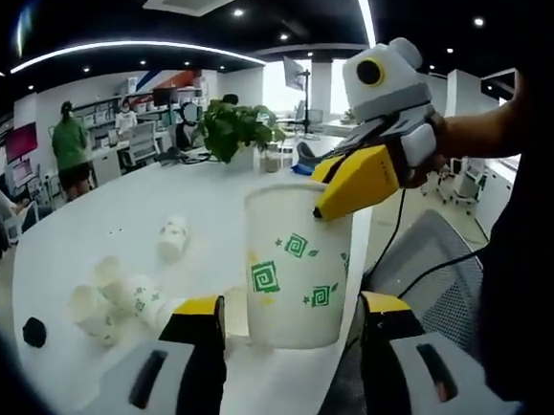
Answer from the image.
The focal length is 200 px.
quick q: the white paper cup at (298,268) farther from cam than the surface at (137,297)? (yes/no)
no
quick q: the surface at (447,251) farther from cam than the potted plant at (228,130)? (yes/no)
no
quick q: the surface at (435,338) farther from cam than the surface at (432,316)? (yes/no)
no
quick q: the surface at (204,173) farther from cam than the surface at (432,80)? (yes/no)
no
